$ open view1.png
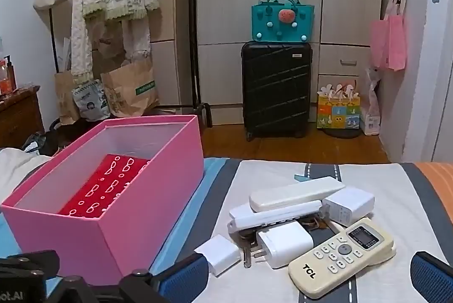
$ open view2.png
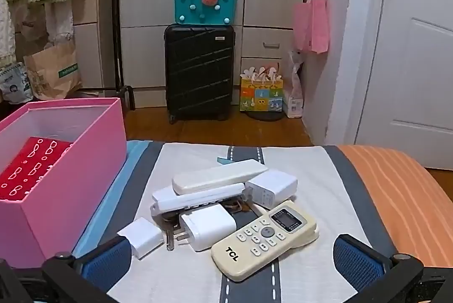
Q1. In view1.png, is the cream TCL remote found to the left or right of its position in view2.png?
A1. right

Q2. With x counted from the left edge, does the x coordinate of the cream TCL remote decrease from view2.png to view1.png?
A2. no

